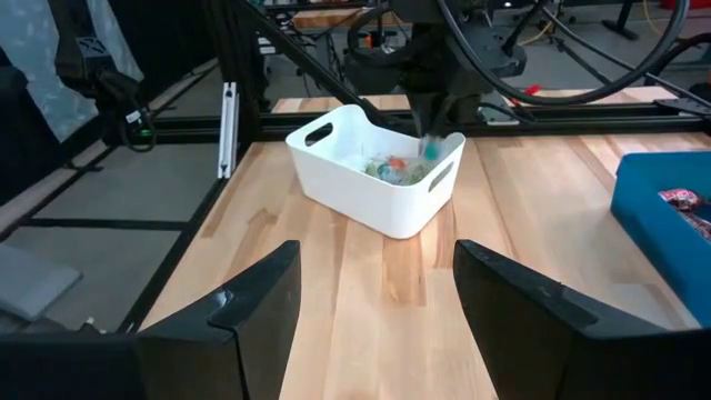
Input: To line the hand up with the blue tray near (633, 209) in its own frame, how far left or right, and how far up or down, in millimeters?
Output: right by 286 millimeters / down by 90 millimeters
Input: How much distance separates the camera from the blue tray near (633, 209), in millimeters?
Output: 382 millimeters
